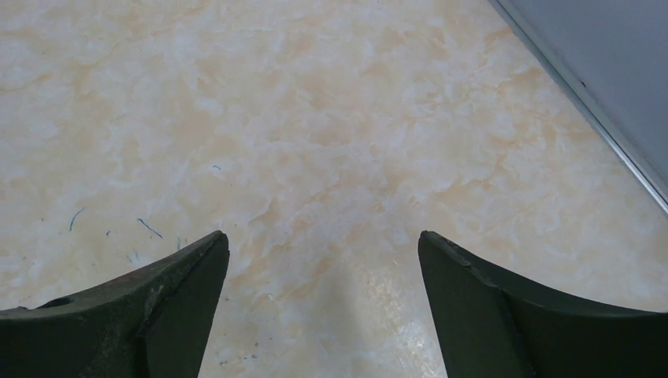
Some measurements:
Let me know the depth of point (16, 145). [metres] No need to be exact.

Close to 0.26 m.

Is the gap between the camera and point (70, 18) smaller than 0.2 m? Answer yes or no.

No

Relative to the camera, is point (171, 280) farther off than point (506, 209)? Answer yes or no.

No

